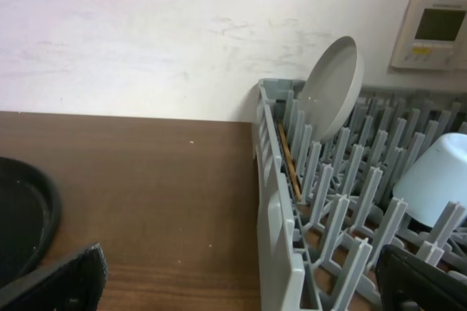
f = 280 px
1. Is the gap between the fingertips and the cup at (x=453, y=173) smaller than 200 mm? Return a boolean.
False
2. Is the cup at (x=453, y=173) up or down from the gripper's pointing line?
Down
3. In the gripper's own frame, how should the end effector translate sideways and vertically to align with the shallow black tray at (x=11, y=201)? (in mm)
289 mm to the left; 131 mm down
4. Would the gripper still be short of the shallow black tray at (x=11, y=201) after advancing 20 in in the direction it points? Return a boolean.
False
